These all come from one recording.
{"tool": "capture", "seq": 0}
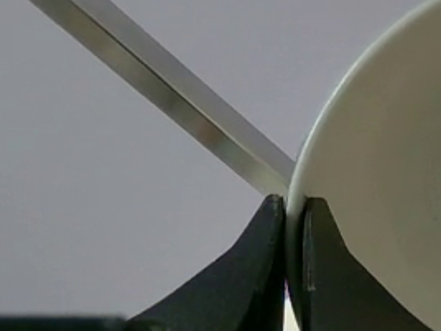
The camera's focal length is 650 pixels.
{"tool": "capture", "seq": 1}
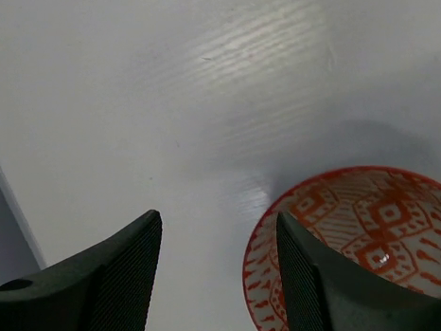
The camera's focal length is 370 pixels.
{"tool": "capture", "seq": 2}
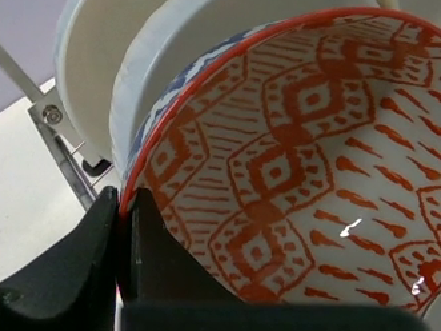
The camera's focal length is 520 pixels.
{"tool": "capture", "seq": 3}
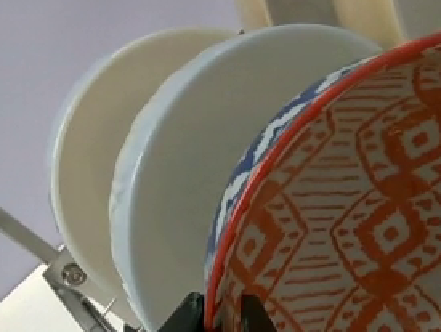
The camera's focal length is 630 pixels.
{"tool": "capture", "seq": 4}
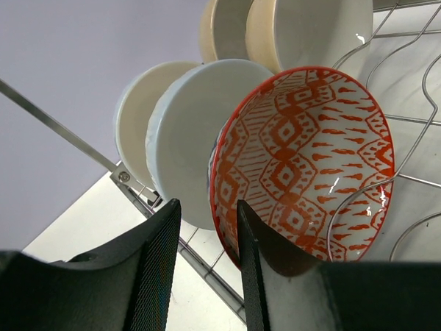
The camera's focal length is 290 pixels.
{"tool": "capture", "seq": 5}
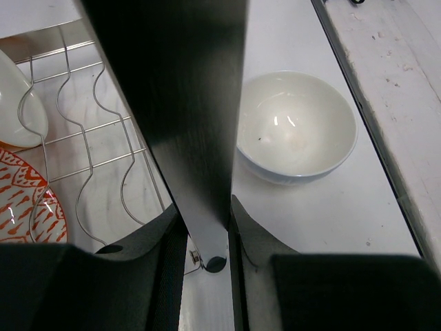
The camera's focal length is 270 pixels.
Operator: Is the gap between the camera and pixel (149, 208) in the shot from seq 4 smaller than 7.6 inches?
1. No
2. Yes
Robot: 1
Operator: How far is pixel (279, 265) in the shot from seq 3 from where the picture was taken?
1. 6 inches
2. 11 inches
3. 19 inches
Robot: 1
